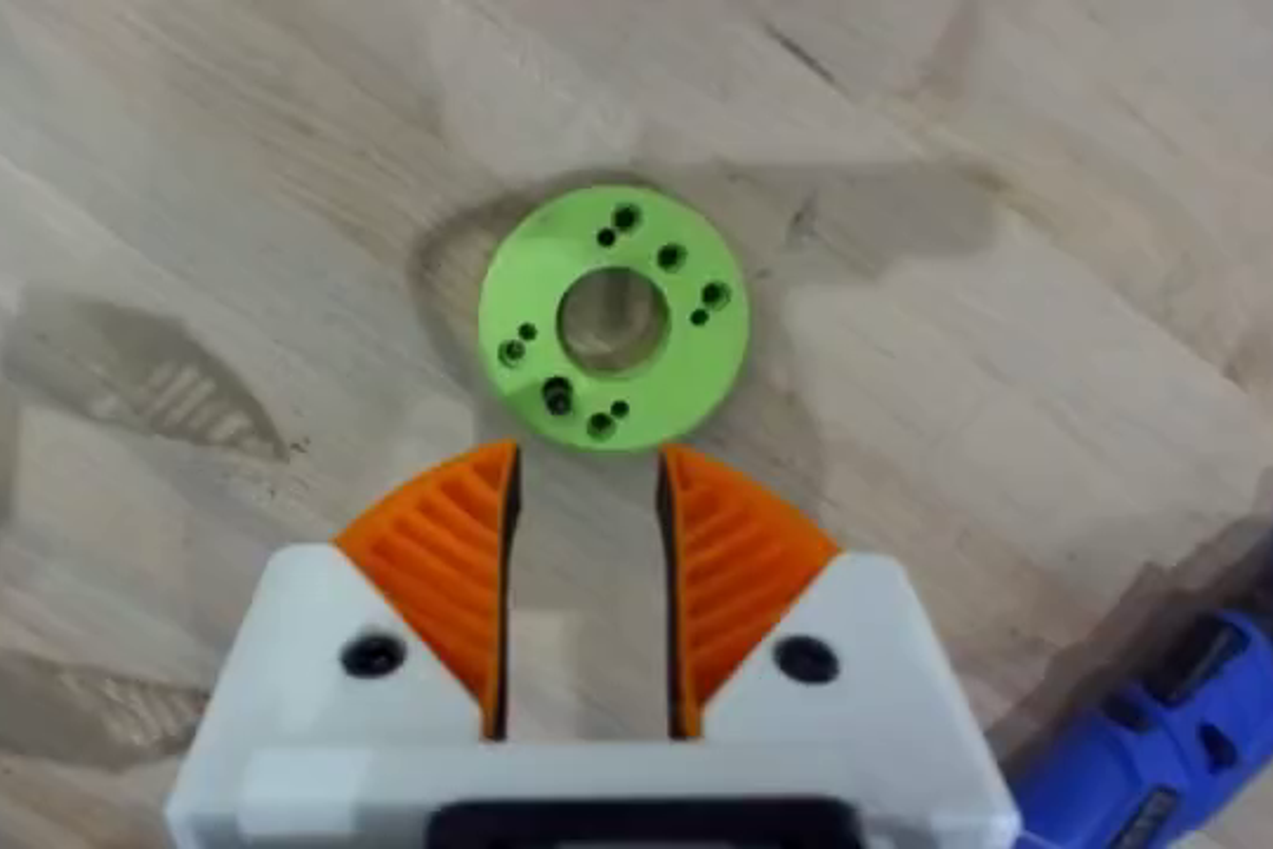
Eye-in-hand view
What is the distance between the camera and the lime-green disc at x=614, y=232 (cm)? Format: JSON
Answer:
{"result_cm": 27.3}
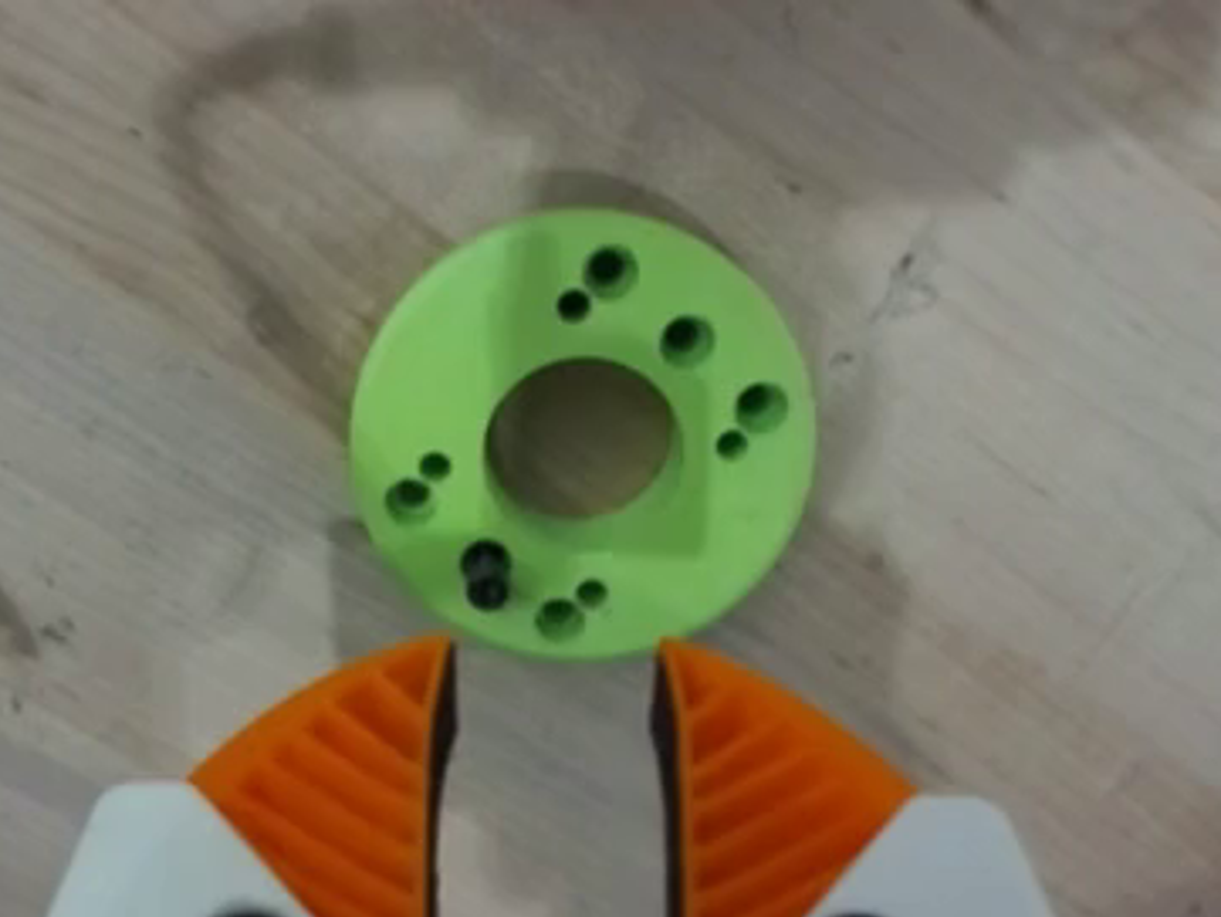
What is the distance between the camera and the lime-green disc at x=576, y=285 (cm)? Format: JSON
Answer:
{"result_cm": 21.9}
